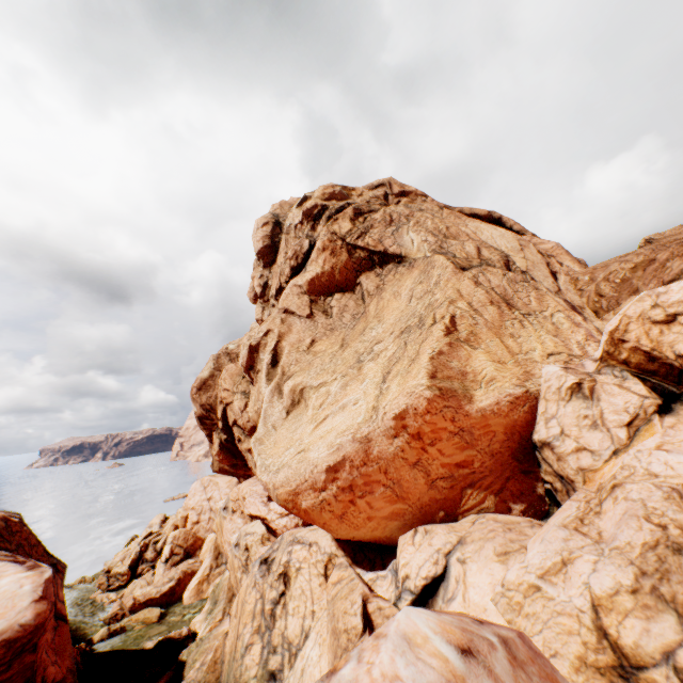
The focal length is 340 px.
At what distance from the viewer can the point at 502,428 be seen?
13.2 meters

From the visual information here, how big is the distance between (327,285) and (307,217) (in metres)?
5.80

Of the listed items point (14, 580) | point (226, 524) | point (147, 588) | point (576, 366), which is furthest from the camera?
point (147, 588)

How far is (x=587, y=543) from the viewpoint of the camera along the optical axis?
25.4 ft

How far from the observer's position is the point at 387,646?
3451 millimetres

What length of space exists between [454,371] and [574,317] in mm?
8237

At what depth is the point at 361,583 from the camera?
39.4ft

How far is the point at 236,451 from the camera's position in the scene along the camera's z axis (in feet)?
80.5

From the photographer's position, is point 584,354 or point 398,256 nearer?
point 584,354

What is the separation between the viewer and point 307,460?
1271 cm

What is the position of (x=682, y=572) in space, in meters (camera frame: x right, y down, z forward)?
(6.22, 4.22, 6.23)

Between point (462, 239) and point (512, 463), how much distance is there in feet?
46.2

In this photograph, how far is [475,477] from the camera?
13125 mm

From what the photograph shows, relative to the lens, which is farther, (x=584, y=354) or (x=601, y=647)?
(x=584, y=354)

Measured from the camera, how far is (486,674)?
11.0ft

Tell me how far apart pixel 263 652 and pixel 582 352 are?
17.6 metres

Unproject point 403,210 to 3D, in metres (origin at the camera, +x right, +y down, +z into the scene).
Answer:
(4.30, -9.00, 23.50)

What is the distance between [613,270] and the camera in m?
18.9

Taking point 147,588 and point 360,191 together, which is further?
point 147,588

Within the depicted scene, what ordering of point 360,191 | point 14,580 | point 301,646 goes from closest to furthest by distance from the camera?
point 301,646 → point 14,580 → point 360,191

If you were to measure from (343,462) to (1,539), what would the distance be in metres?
20.5

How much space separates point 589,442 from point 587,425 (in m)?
0.58

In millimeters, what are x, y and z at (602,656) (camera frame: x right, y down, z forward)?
(4629, 5595, 6059)
